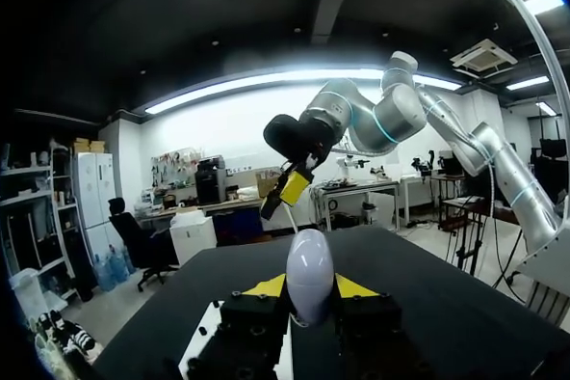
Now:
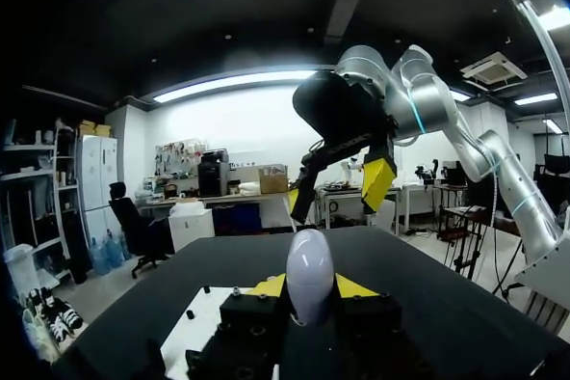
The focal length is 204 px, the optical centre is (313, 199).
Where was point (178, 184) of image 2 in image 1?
[176, 194]
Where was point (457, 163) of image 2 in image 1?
[453, 154]
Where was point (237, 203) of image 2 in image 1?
[236, 209]
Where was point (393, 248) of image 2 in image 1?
[392, 245]
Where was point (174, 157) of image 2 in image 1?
[171, 167]
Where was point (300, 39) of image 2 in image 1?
[289, 39]
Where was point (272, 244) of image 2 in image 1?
[274, 249]
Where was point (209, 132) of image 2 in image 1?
[203, 140]
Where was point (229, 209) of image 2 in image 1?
[229, 215]
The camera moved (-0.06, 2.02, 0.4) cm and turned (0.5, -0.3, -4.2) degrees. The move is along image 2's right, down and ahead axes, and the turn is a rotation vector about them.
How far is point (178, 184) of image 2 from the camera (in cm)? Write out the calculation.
In image 1: (176, 194)
Lens distortion: too large to triangulate
Estimated depth: about 290.3 cm
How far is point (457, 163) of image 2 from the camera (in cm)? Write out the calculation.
In image 1: (453, 154)
Lens distortion: too large to triangulate
Estimated depth: about 308.4 cm
